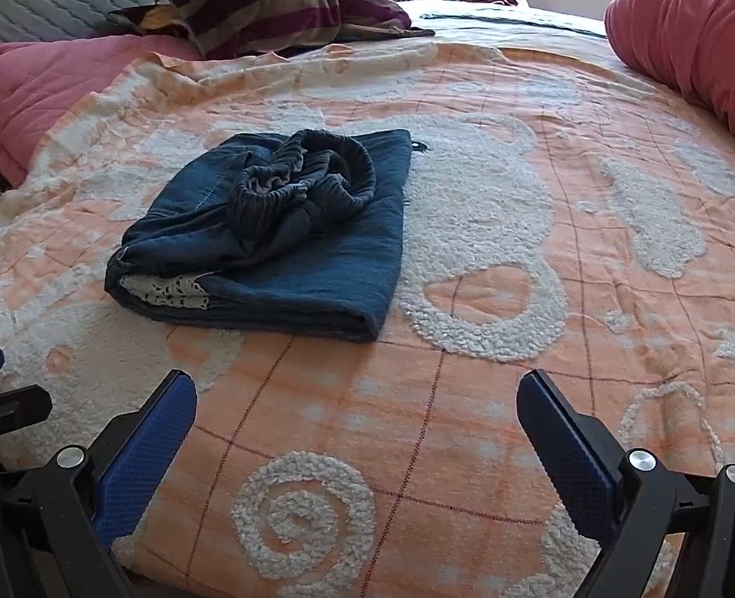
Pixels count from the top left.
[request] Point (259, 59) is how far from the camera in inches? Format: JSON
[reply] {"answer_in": 23.6}
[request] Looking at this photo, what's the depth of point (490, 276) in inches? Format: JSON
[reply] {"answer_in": 9.3}
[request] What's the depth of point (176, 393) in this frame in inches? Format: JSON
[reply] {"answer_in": 3.9}
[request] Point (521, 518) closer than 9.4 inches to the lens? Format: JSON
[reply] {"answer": true}
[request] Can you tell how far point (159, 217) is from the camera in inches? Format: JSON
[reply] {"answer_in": 9.5}
